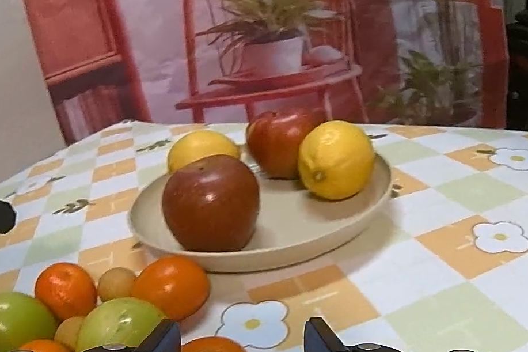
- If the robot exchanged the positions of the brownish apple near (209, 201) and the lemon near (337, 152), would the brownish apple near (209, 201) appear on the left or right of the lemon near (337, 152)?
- right
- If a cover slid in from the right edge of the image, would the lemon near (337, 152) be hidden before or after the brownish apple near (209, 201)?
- before
